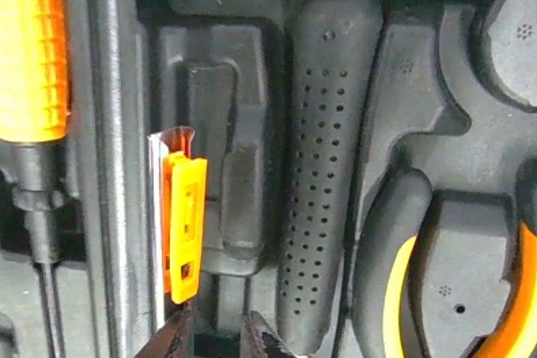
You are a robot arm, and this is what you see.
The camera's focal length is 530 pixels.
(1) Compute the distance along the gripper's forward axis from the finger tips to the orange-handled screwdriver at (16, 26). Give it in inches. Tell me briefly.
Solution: Roughly 2.1 inches.
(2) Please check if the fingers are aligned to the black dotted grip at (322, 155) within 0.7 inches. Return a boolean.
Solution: False
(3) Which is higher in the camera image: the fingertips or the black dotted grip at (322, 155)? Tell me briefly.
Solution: In the camera image, the black dotted grip at (322, 155) appears higher than the fingertips.
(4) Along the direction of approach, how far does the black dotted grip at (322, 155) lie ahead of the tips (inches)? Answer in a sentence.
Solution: It's 1.3 inches.
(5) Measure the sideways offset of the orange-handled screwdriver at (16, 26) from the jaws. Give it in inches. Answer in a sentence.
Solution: That's 2.1 inches left.
